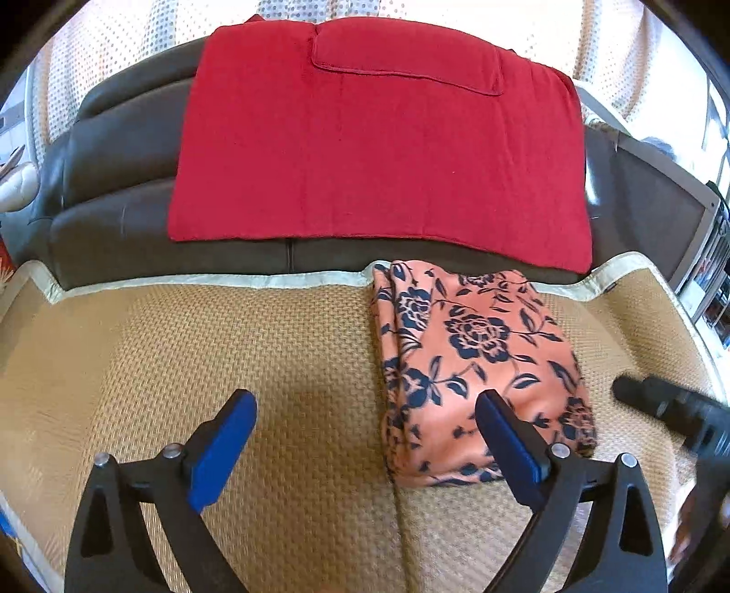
### Is the spot at 378,305 farther from the camera than the spot at 558,150, or is it the other way around? Reply in plain English.
The spot at 558,150, I'd say.

### In this photo, does the spot at 162,350 lie less than 610 millimetres from the point the shot was taken from? (yes/no)
yes

### does the spot at 488,292 sit closer to the lens than the spot at 257,483 does
(yes/no)
no

### From where this photo was taken, how far away is the spot at 183,208? Reply in plain English.
Looks like 388 millimetres.

### Estimate depth: the spot at 356,280. Reply in plain English.
Depth: 462 millimetres.

### Any idea how far the spot at 378,305 is from the spot at 183,208? Reply in plain English.
They're about 374 millimetres apart.

### Based on this photo, what's the distance between the spot at 356,280 and the spot at 162,350? Reply in plain English.
It's about 331 millimetres.

